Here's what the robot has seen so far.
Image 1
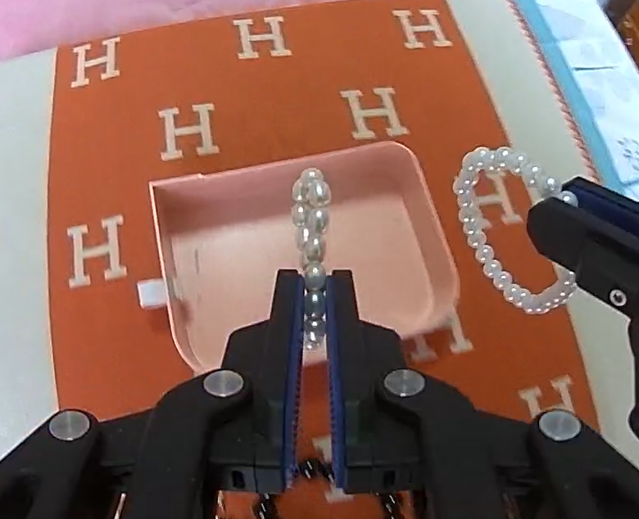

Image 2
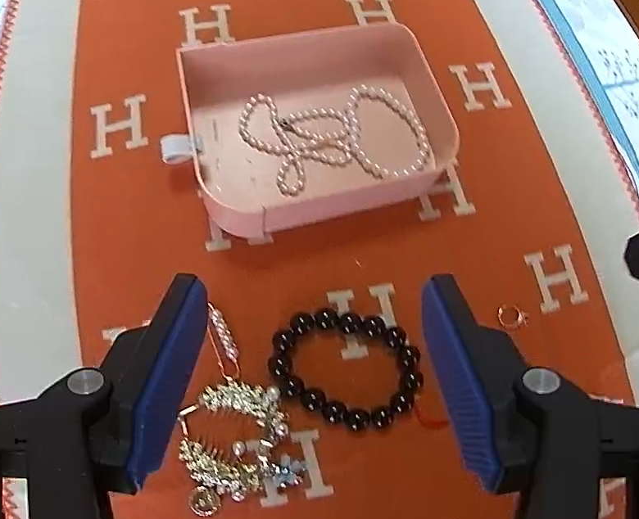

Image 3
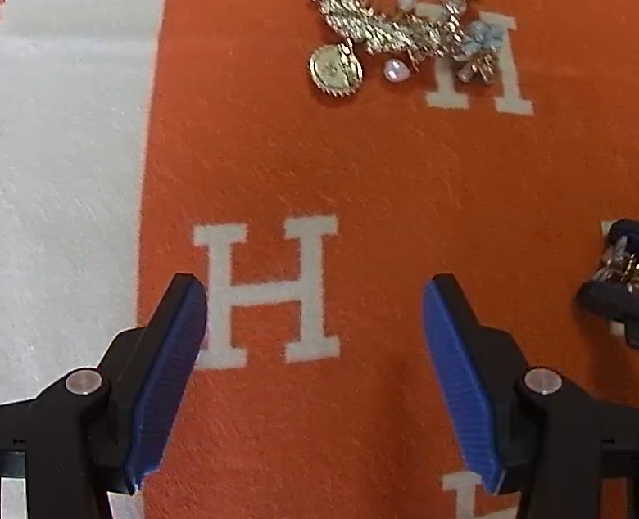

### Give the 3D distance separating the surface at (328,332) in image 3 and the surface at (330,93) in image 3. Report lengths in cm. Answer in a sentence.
The distance separating the surface at (328,332) in image 3 and the surface at (330,93) in image 3 is roughly 8.0 centimetres.

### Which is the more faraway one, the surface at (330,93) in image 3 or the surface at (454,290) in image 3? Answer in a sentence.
Comparing how far the surface at (330,93) in image 3 and the surface at (454,290) in image 3 are from the camera, the farther is the surface at (330,93) in image 3.

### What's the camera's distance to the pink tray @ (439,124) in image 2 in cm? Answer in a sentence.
The depth of the pink tray @ (439,124) in image 2 is 34.7 centimetres.

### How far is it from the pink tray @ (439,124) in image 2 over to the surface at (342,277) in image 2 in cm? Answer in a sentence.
The 3D distance between the pink tray @ (439,124) in image 2 and the surface at (342,277) in image 2 comes to 12.9 centimetres.

